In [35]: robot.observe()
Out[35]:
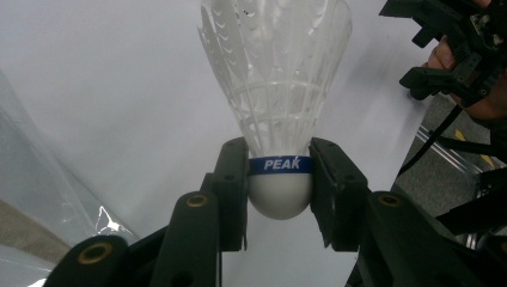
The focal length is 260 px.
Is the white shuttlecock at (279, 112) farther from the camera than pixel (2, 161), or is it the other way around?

pixel (2, 161)

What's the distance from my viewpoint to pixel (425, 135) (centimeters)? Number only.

129

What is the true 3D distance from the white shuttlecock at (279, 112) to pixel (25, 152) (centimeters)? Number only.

24

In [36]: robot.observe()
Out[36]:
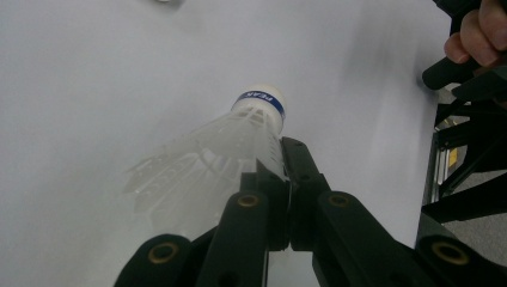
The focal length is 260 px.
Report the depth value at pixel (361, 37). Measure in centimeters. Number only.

25

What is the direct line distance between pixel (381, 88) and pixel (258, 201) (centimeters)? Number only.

22

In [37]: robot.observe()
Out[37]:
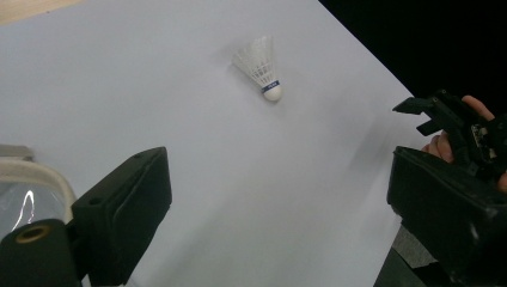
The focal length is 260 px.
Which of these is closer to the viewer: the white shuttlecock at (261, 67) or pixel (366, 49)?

white shuttlecock at (261, 67)

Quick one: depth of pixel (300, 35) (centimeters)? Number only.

44

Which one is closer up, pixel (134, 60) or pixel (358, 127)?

pixel (134, 60)

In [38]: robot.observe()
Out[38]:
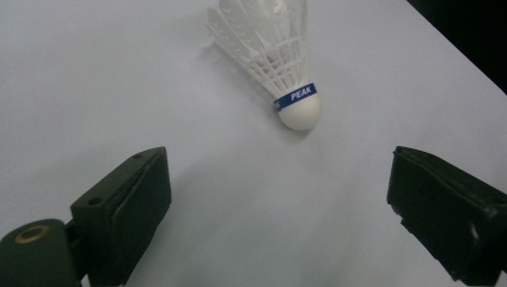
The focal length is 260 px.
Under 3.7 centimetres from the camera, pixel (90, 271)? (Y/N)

N

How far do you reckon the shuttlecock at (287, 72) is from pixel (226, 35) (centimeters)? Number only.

4

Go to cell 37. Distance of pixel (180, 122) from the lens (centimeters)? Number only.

30

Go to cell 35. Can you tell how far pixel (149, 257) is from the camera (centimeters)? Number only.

7

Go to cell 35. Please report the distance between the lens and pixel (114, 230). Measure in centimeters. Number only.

21

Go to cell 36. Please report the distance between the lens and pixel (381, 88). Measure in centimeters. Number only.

24

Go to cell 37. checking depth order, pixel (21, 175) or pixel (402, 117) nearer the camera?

pixel (21, 175)

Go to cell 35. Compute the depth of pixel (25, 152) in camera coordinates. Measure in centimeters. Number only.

22

